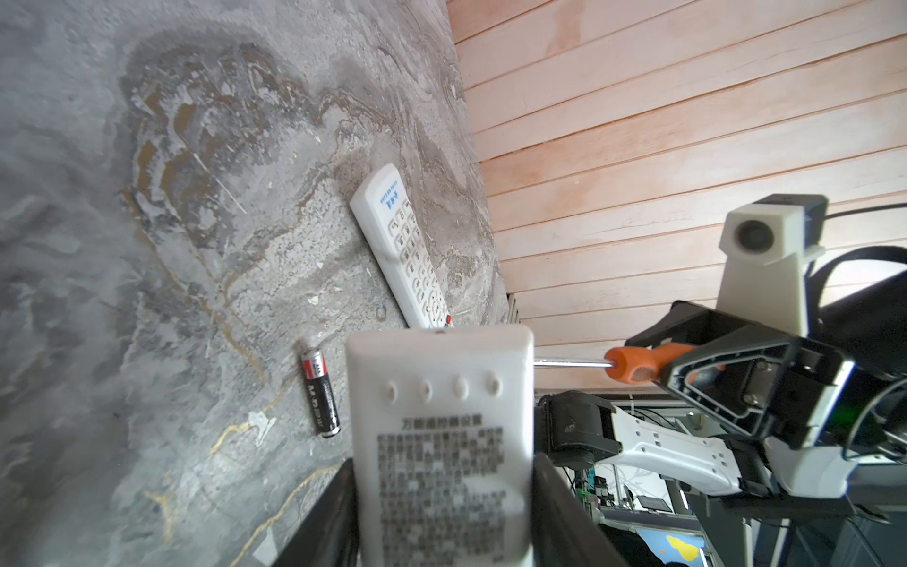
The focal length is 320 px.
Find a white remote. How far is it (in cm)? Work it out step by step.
Pixel: (442, 384)
Edges: (353, 446), (532, 445)
Apparent span = √((532 − 353)² + (446 − 445)²) = 179 px
Actual span ≈ 4.7 cm
Distance from the camera = focal length × actual span / apparent span = 320 × 4.7 / 179 = 8.4 cm
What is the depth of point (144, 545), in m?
0.10
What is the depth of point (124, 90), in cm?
10.4
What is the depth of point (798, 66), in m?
0.46
